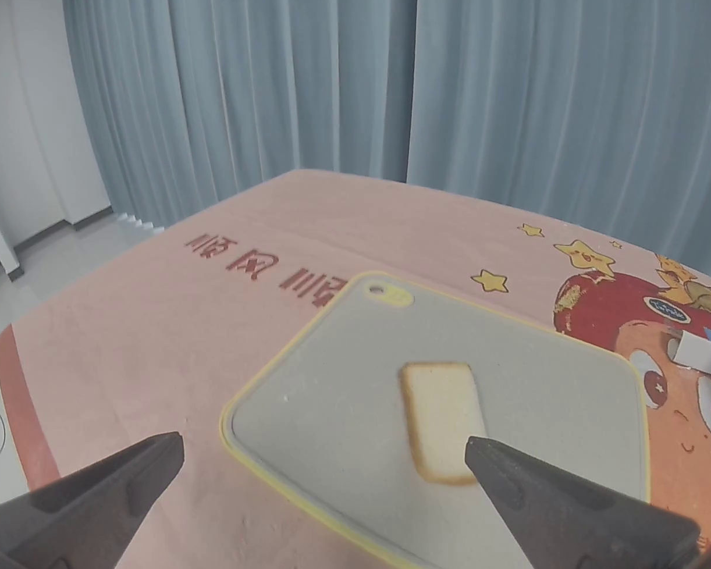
Seen from the camera, the surface at (246, 83) lies at a depth of 1.099 meters.
The camera's distance to the surface at (95, 171) is greater than its distance to the surface at (81, 81) by 0.617 meters.
The vector from the surface at (226, 256) to the surface at (232, 537) has a length of 0.273 meters.
